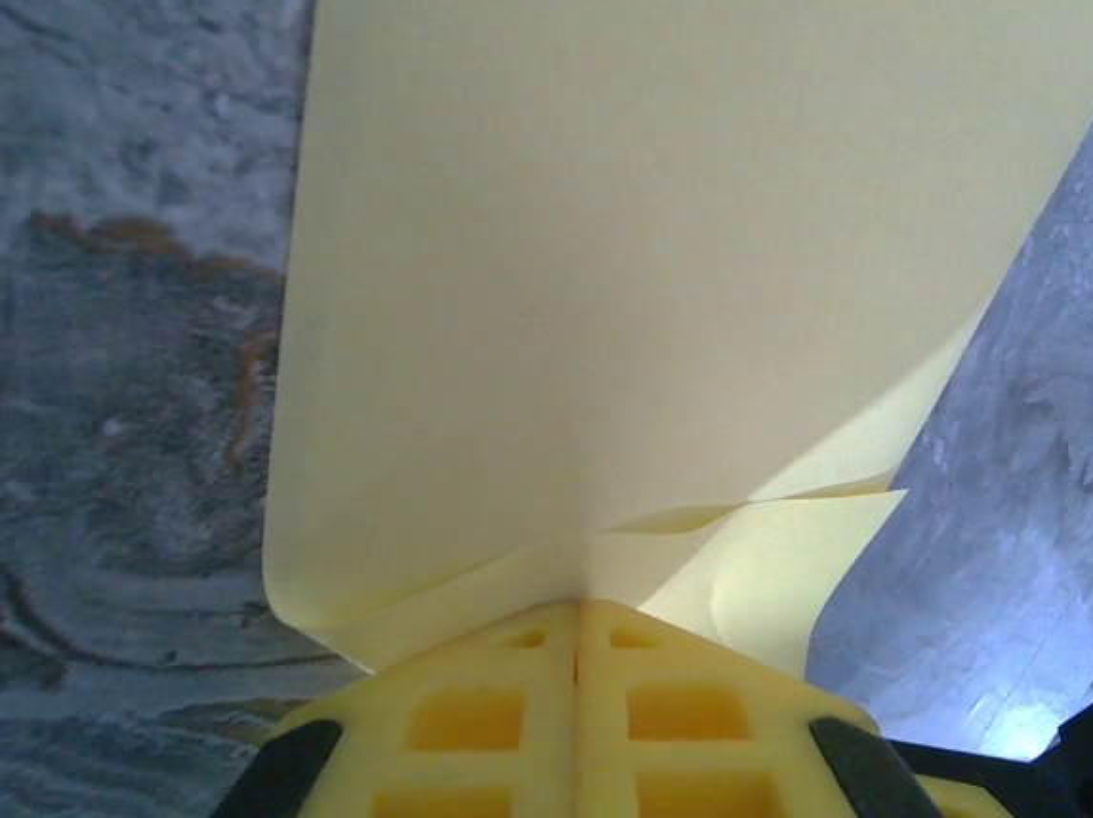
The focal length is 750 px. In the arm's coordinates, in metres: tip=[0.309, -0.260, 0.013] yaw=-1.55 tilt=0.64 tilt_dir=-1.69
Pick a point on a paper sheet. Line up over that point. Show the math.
Paper sheet: pixel (674, 187)
Going straight down, the gripper lands at: (563, 636)
Error right in the image ≈ 0.013 m
Error up in the image ≈ 0.055 m
Image right, in the arm's axes = (cos(yaw), sin(yaw)) = (cos(-1.55), sin(-1.55)) = (0.021, -1.000)
Image up, in the arm's axes = (-sin(yaw), cos(yaw)) = (1.000, 0.021)
Move = error right × image right + error up × image up = 0.013 × (0.021, -1.000) + 0.055 × (1.000, 0.021) = (0.055, -0.012) m
Target = tip + move = (0.309, -0.260) + (0.055, -0.012) = (0.364, -0.272) m
Length of the move = √(0.055² + (-0.012)²) = 0.056 m
Lined up before the move (within 0.02 m)? 0.056 ≥ 0.02, so no
